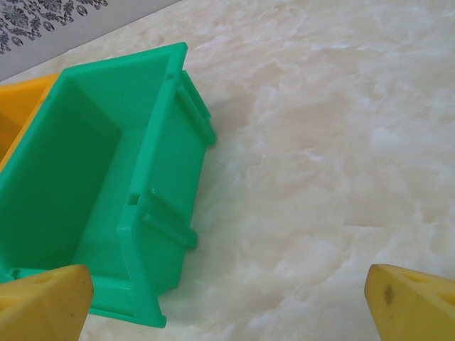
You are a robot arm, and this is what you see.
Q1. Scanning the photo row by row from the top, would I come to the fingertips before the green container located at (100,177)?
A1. nope

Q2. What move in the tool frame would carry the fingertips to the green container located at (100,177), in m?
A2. left 0.118 m; down 0.044 m; forward 0.164 m

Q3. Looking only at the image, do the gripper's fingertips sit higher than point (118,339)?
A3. yep

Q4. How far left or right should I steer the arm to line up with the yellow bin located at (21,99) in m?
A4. left 0.197 m

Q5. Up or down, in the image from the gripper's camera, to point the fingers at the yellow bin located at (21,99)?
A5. up

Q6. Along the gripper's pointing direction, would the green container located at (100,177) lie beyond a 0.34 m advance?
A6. nope

